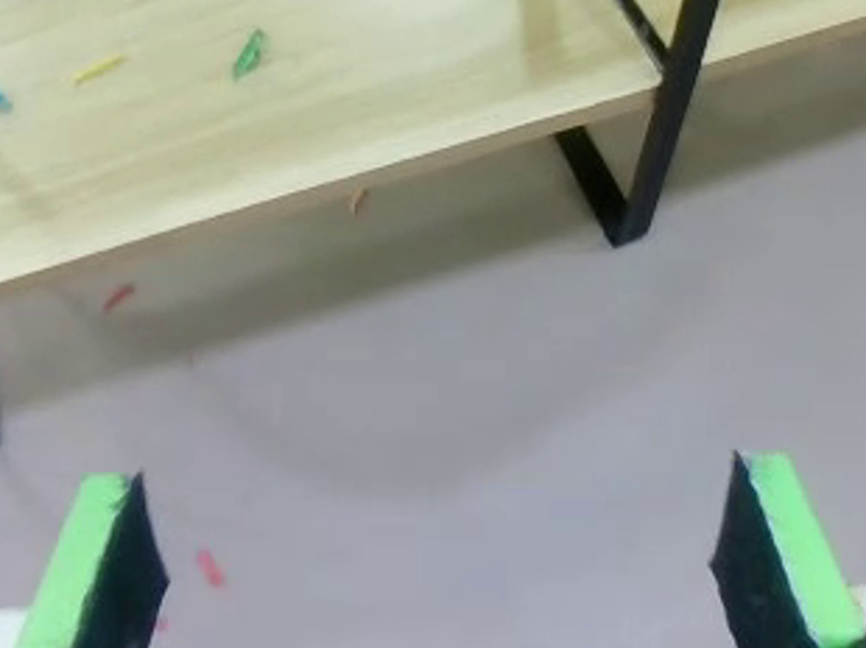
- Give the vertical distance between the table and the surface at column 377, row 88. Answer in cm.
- 15.8cm
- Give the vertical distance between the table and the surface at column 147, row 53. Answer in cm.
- 15.8cm
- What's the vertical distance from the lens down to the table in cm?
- 54.5cm
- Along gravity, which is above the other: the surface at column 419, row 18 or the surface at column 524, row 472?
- the surface at column 419, row 18
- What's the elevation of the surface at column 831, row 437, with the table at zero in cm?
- 0.0cm
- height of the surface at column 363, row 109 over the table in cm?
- 15.9cm
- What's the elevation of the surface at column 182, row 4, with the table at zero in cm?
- 15.6cm
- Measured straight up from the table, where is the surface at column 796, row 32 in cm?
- 16.1cm
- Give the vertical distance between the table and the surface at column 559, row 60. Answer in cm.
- 15.7cm
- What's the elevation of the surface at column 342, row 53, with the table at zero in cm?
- 15.8cm
